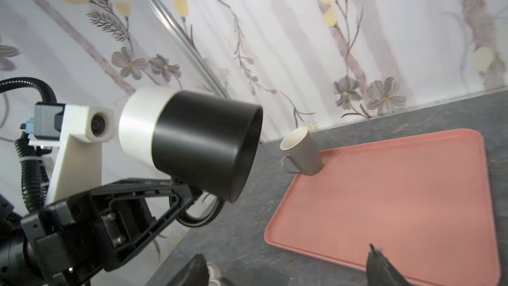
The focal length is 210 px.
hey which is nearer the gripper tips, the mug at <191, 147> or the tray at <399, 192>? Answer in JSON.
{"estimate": "mug"}
